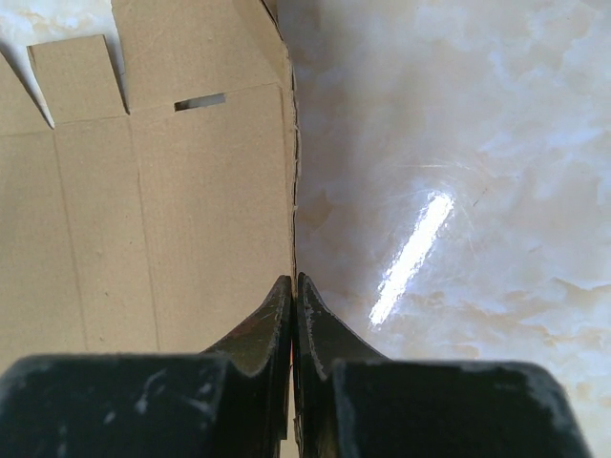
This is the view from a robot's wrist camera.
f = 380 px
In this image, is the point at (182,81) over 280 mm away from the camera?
no
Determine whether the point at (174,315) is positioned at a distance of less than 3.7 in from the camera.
no
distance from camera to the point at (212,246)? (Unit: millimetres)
201 mm
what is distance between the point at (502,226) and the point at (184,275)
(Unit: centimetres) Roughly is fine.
17 cm
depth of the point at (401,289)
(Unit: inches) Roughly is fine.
8 in
